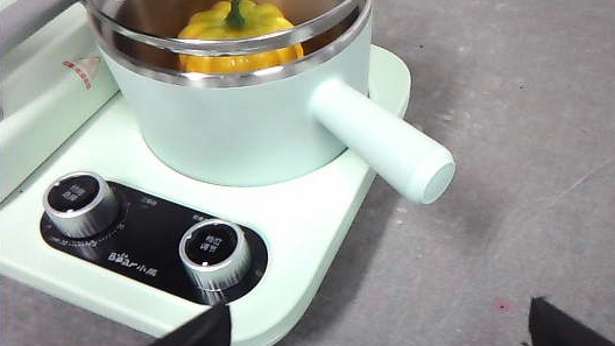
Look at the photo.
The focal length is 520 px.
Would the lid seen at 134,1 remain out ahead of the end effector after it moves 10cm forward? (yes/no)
Yes.
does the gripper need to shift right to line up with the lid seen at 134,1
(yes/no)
No.
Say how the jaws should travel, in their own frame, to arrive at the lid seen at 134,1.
Left 14.5cm, then up 6.4cm, then forward 22.9cm.
